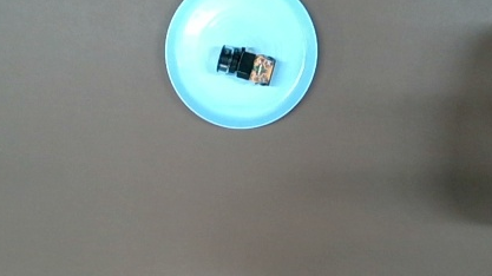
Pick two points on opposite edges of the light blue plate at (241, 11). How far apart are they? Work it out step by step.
Physical span ~ 18.5 cm
Opposite edges: (165, 51), (316, 51)
Span in pixels = 316 - 165 = 151 px
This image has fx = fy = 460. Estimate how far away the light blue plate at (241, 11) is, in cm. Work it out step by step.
Depth = focal length * physical span / span in pixels = 460 * 18.5 / 151 = 56.4 cm
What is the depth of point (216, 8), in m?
0.557
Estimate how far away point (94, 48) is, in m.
0.581
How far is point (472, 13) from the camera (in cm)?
54.8
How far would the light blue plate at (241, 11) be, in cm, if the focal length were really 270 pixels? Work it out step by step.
Depth = focal length * physical span / span in pixels = 270 * 18.5 / 151 = 33.1 cm
